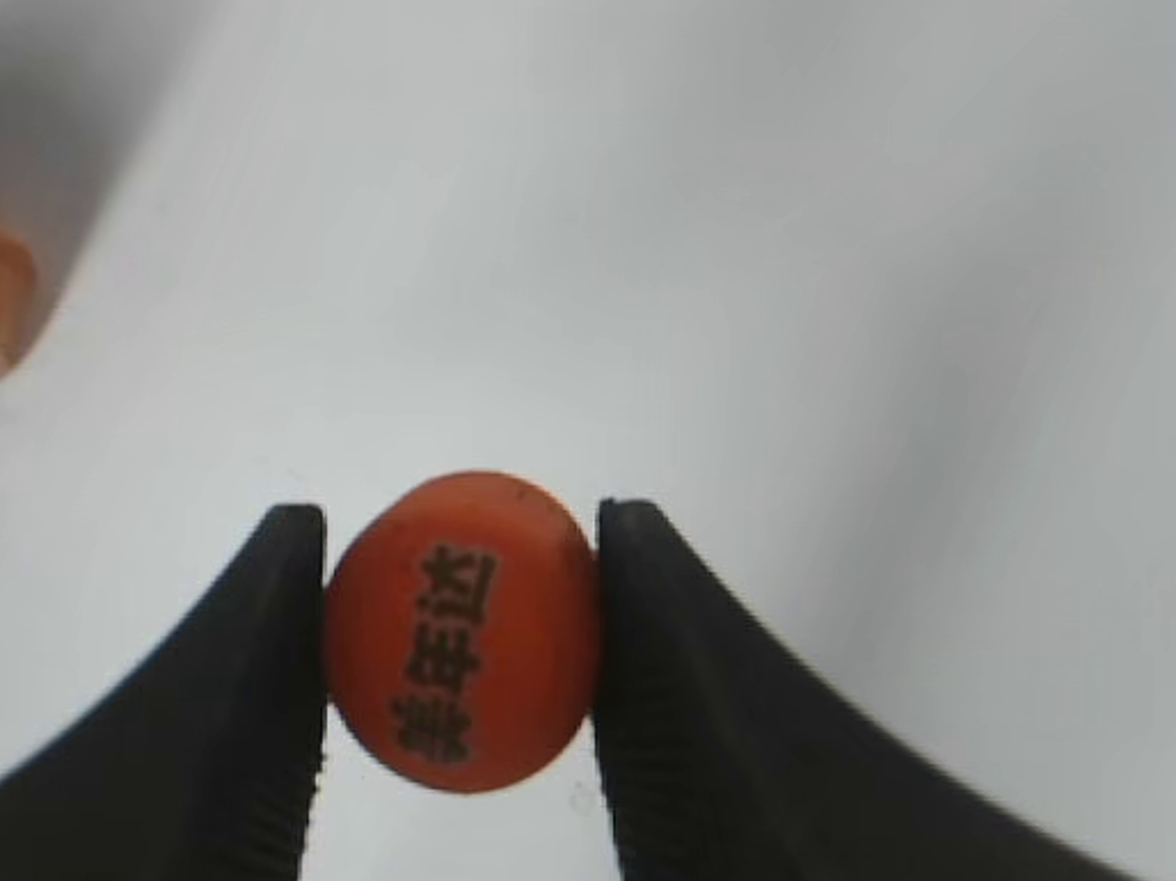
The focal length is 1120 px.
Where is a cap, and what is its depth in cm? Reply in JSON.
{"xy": [465, 628], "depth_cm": 10.5}
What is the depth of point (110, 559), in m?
0.330
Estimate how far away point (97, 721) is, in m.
0.079
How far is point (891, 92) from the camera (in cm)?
31.1
